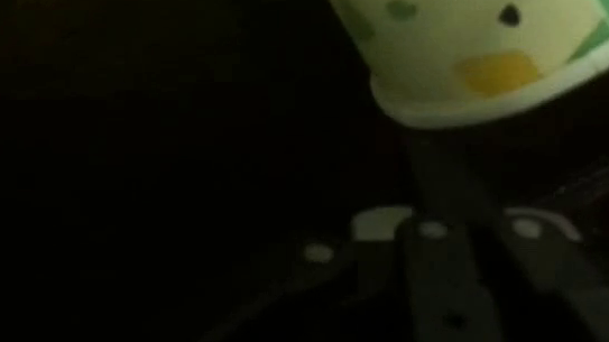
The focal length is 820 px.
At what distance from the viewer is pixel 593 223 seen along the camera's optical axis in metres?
0.27

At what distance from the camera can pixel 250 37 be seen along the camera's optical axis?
23.0 cm

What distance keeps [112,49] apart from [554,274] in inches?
5.95

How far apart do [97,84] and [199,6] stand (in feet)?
0.13

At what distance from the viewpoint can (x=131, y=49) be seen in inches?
9.01

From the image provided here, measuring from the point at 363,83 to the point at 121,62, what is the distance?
71mm

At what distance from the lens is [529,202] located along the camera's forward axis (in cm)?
27.1

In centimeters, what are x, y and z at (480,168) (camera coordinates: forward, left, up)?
(26.3, -5.6, 0.1)

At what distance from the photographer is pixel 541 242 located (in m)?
0.12

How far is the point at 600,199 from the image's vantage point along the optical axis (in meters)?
0.27

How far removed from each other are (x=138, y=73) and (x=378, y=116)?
0.07 metres

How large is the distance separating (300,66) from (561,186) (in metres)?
0.10

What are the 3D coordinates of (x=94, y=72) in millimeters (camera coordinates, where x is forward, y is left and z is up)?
(232, 60, 28)

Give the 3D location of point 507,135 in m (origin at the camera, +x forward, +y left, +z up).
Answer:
(0.257, -0.063, 0.011)

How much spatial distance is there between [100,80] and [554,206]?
14.9 centimetres

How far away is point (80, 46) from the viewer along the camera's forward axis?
227mm

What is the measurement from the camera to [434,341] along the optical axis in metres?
0.09

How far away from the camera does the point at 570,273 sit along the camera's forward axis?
116 mm
